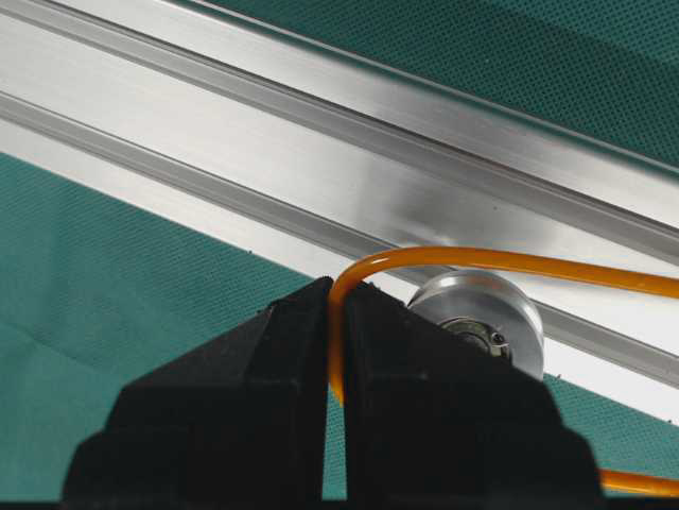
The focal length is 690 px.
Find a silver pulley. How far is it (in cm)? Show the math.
Location: (481, 310)
Edges: (429, 279), (543, 341)
Size in pixels = sqrt((543 - 429)^2 + (341 - 279)^2) = 130 px
Physical size ≈ 2.7 cm
Depth = focal length * physical size / size in pixels = 690 * 2.7 / 130 = 14.3 cm
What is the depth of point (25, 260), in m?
0.245
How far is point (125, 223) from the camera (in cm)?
22.5
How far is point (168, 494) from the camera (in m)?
0.066
